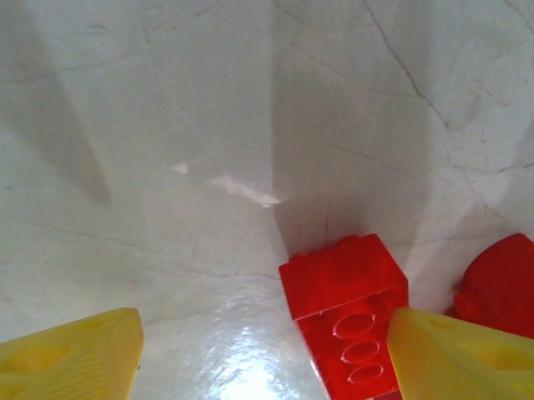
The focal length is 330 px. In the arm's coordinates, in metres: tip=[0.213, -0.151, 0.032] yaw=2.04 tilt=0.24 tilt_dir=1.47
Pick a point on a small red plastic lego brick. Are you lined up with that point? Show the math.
Small red plastic lego brick: pixel (345, 287)
Where the gripper would land: (253, 277)
Gap right in the image ≈ 0.021 m
Gap up in the image ≈ 0.014 m (measured in the arm's xy plane; from this camera angle, the point appears below the landing spot)
Image right, in the arm's axes = (cos(yaw), sin(yaw)) = (cos(2.04), sin(2.04)) = (-0.452, 0.892)
Image up, in the arm's axes = (-sin(yaw), cos(yaw)) = (-0.892, -0.452)
Move = gap right × image right + gap up × image up = 0.021 × (-0.452, 0.892) + 0.014 × (-0.892, -0.452) = (-0.022, 0.012) m
New position = tip + move = (0.213, -0.151) + (-0.022, 0.012) = (0.191, -0.139) m
Length of the move = √((-0.022)² + 0.012²) = 0.025 m
Lined up (within 0.02 m)? 0.025 ≥ 0.02, so no
